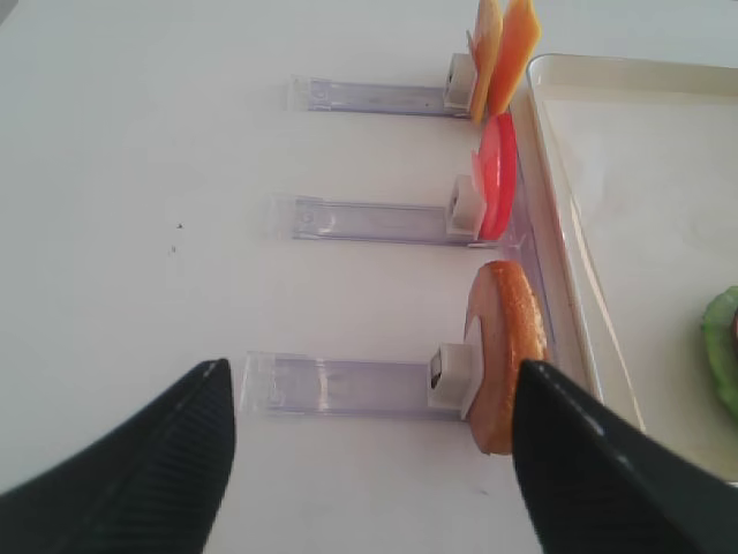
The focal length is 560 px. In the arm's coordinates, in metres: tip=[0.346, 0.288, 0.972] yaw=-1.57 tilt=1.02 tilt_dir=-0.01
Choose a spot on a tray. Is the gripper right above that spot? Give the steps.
Tray: pixel (639, 135)
Where the gripper would land: (363, 553)
Gap right in the image ≈ 0.230 m
Gap up in the image ≈ 0.310 m
Image right, in the arm's axes = (cos(yaw), sin(yaw)) = (cos(-1.57), sin(-1.57)) = (0.001, -1.000)
Image up, in the arm's axes = (-sin(yaw), cos(yaw)) = (1.000, 0.001)
Move = gap right × image right + gap up × image up = 0.230 × (0.001, -1.000) + 0.310 × (1.000, 0.001) = (0.310, -0.230) m
Goal = tip + move = (0.346, 0.288) + (0.310, -0.230) = (0.656, 0.058) m
Distance to move = √(0.310² + (-0.230)²) = 0.386 m
Lined up (within 0.02 m)? 0.386 ≥ 0.02, so no
